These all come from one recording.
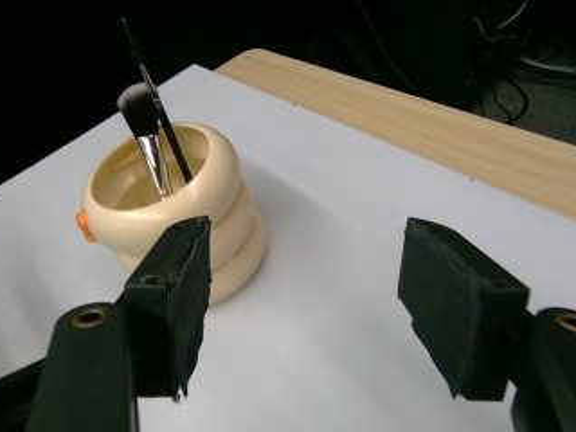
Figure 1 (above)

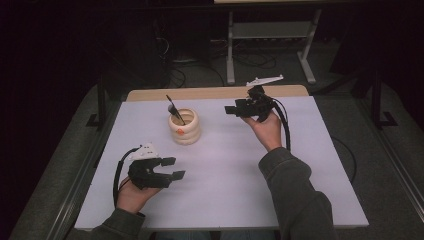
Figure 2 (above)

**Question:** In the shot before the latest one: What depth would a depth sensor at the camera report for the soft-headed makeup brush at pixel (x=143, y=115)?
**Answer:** roughly 24.8 cm

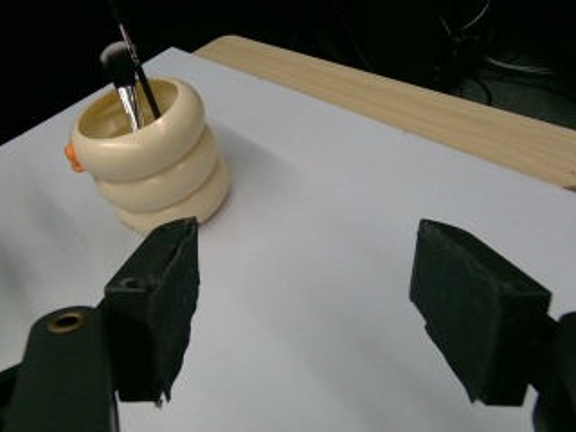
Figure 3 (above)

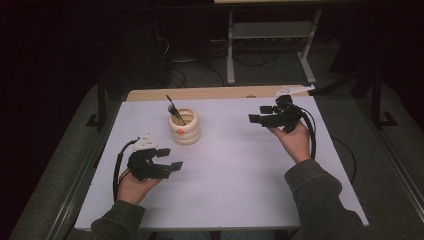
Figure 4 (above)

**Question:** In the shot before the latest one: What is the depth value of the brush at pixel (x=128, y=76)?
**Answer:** roughly 29.6 cm

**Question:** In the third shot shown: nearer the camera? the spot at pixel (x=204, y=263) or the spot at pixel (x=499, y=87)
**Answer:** the spot at pixel (x=204, y=263)

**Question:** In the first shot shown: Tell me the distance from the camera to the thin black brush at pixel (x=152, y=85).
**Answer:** roughly 24.8 cm

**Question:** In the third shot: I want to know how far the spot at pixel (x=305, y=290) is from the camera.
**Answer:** roughly 26.7 cm

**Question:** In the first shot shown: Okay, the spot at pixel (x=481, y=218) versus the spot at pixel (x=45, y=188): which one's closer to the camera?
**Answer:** the spot at pixel (x=481, y=218)

